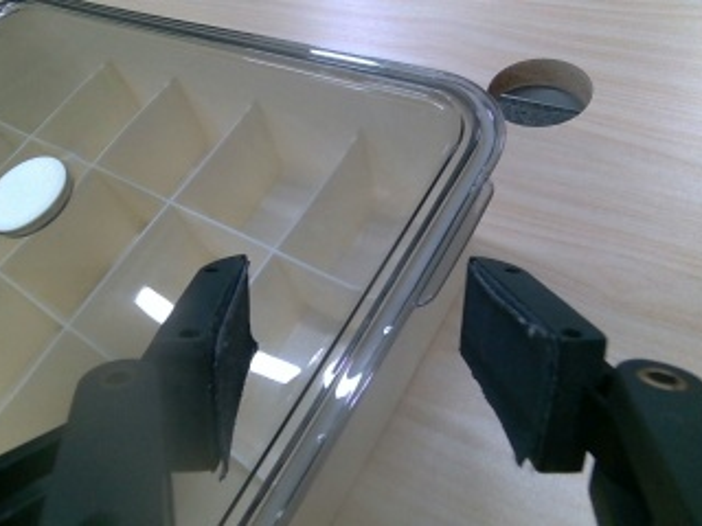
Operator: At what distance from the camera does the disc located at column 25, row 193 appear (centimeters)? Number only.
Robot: 16.7
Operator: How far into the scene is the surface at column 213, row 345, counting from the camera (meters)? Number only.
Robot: 0.069
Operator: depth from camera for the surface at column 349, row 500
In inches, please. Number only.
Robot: 6.8
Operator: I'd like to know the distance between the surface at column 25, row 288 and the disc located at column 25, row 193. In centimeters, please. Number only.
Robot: 5.8
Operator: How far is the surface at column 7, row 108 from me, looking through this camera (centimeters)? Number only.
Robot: 26.6
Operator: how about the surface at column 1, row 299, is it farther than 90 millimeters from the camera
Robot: Yes.
